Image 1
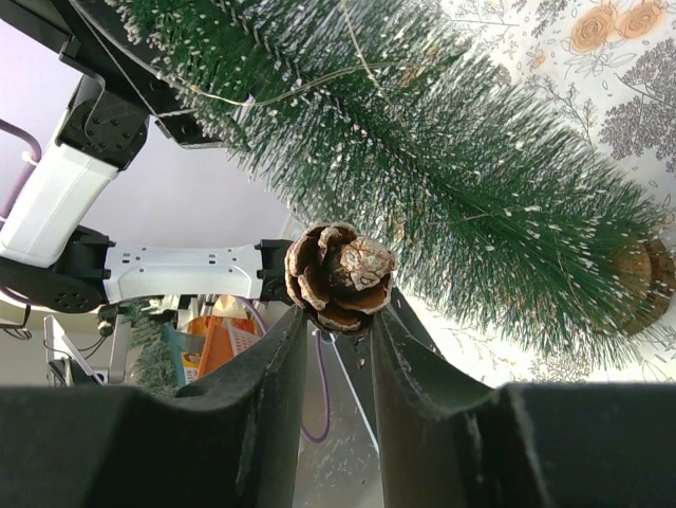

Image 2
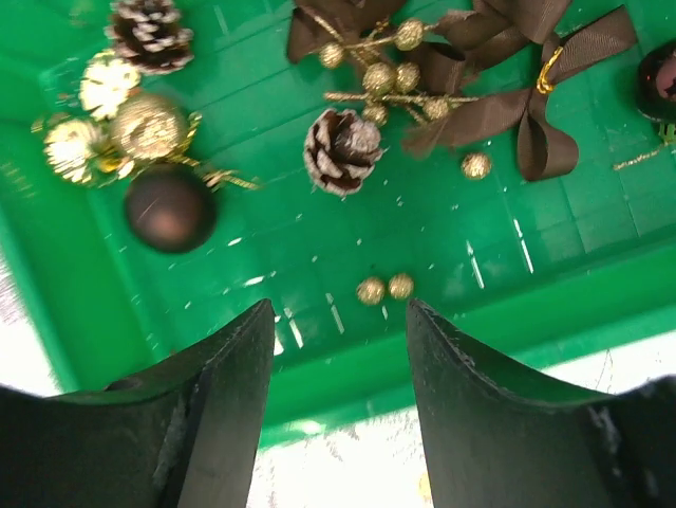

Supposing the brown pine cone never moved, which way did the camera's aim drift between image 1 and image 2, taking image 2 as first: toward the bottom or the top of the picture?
the top
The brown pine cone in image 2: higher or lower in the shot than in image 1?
higher
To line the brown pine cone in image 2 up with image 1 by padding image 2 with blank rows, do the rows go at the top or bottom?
top
